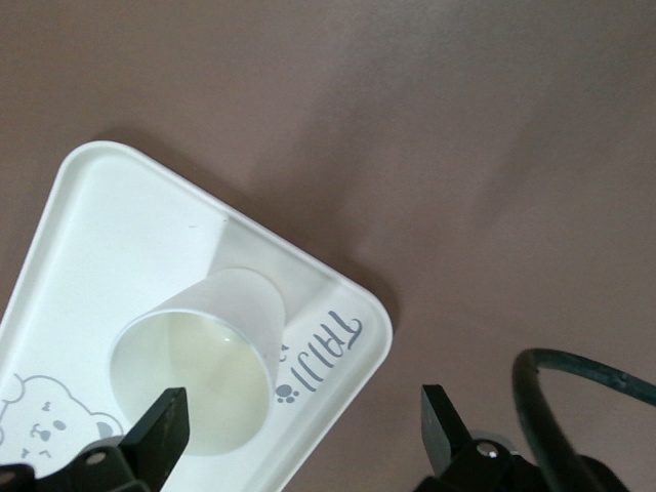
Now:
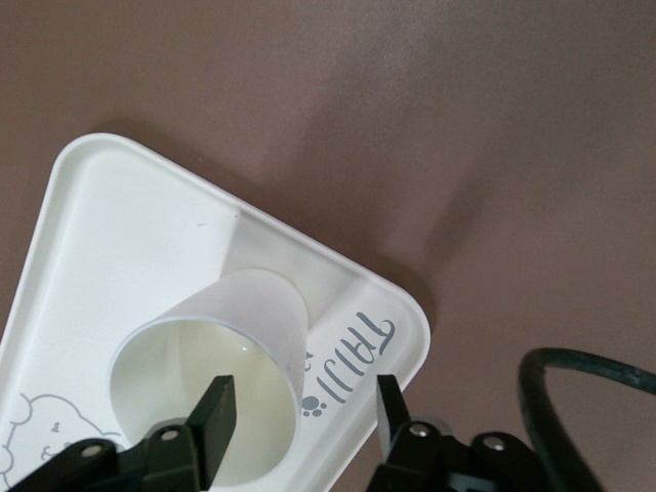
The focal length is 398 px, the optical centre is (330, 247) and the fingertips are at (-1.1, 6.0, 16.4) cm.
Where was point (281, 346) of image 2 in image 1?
[259, 339]
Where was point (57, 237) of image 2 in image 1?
[59, 233]
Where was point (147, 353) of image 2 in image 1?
[141, 340]
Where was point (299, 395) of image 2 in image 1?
[274, 384]
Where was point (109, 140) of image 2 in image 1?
[111, 147]
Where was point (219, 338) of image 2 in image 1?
[206, 330]
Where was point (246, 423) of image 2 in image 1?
[226, 405]
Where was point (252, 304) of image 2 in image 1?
[236, 301]
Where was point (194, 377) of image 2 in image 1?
[182, 363]
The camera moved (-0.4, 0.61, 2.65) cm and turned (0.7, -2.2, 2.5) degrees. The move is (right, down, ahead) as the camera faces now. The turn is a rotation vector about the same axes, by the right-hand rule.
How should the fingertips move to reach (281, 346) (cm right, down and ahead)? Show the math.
Same point in image 1: (259, 339)
Lens distortion: small
With the camera's turn undone = (259, 339) rotated by (-0.7, 2.2, -2.5) degrees = (279, 346)
Shift in x = 279 − 281 = -2 px, too small to triangulate
Depth ≈ 15.4 cm
Right of the camera = (x − centre x) × depth ÷ focal length = (281 − 330) × 15.4 ÷ 398 = -1.9 cm
Down from the camera = (y − centre y) × depth ÷ focal length = (346 − 247) × 15.4 ÷ 398 = 3.8 cm
Offset = (right, down, depth) − fingertips = (-1.9, 3.8, 15.4) − (-1.1, 6.0, 16.4) = (-0.8, -2.2, -1.0) cm
Between the fingers? no
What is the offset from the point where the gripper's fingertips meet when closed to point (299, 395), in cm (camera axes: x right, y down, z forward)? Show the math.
Same point in image 1: (274, 384)
Lens distortion: small
With the camera's turn undone = (274, 384) rotated by (-0.7, 2.2, -2.5) degrees = (295, 391)
Shift in x = 295 − 299 = -4 px, too small to triangulate
Depth ≈ 15.4 cm
Right of the camera = (x − centre x) × depth ÷ focal length = (299 − 330) × 15.4 ÷ 398 = -1.2 cm
Down from the camera = (y − centre y) × depth ÷ focal length = (395 − 247) × 15.4 ÷ 398 = 5.7 cm
Offset = (right, down, depth) − fingertips = (-1.2, 5.7, 15.4) − (-1.1, 6.0, 16.4) = (-0.1, -0.3, -1.0) cm
Between the fingers? yes
